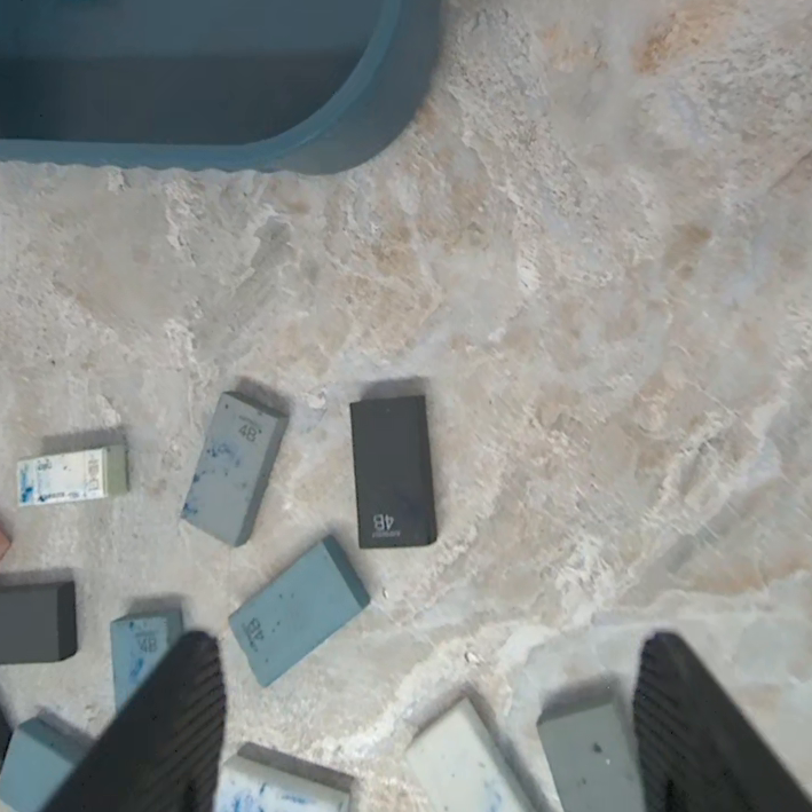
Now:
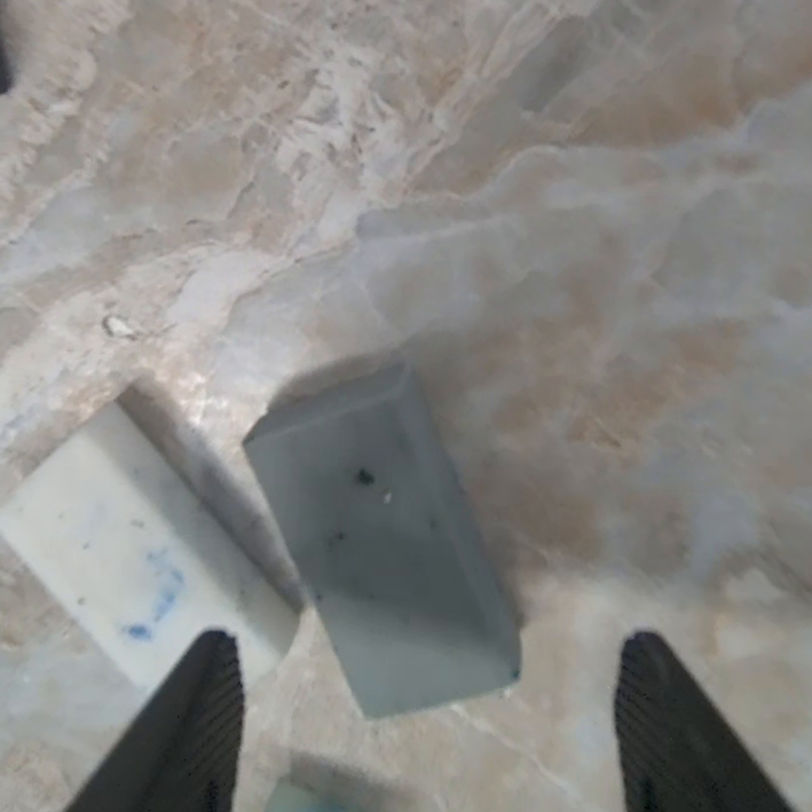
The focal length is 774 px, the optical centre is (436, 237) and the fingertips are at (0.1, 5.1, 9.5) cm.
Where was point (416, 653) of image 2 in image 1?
out of view
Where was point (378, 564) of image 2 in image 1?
[602, 800]
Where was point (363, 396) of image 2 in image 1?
[593, 707]
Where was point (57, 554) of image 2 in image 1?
[436, 779]
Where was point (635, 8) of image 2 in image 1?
[714, 533]
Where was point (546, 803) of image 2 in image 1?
out of view
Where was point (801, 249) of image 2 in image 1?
[800, 651]
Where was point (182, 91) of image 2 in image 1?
[514, 547]
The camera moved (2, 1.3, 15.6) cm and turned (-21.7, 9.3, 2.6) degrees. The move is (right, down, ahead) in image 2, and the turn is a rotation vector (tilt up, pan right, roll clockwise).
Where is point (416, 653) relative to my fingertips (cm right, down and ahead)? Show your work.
Match in image 1: out of view, so can't triangulate
Depth ≈ 11.0 cm
Right of the camera ≈ -0.3 cm
Down from the camera ≈ 5.5 cm
From the fingertips = (right, down, depth) − fingertips = (-0.3, 5.5, 11.0) − (0.1, 5.1, 9.5) = (-0.4, 0.4, 1.5) cm
Would the fingertips close on that exact spot? maybe
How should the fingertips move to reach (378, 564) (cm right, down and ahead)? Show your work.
Match in image 1: (602, 800)
Lens distortion: small, but non-square pixels can throw off triangulation
Depth ≈ 10.8 cm
Right of the camera ≈ -0.8 cm
Down from the camera ≈ 4.3 cm
From the fingertips = (right, down, depth) − fingertips = (-0.8, 4.3, 10.8) − (0.1, 5.1, 9.5) = (-0.9, -0.8, 1.3) cm
Would the fingertips close on that exact spot? maybe
